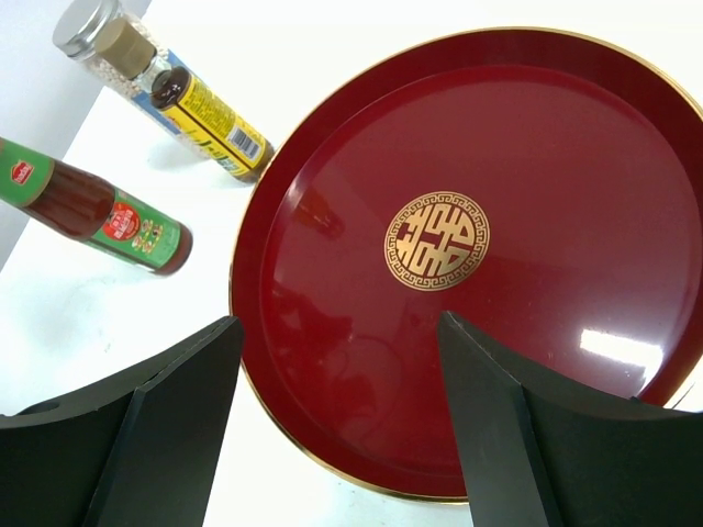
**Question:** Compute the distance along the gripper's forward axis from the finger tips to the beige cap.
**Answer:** Approximately 20.1 cm

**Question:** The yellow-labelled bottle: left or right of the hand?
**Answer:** Left

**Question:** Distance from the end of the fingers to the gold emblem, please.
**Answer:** Approximately 15.2 cm

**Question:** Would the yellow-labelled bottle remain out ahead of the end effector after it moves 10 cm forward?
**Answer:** Yes

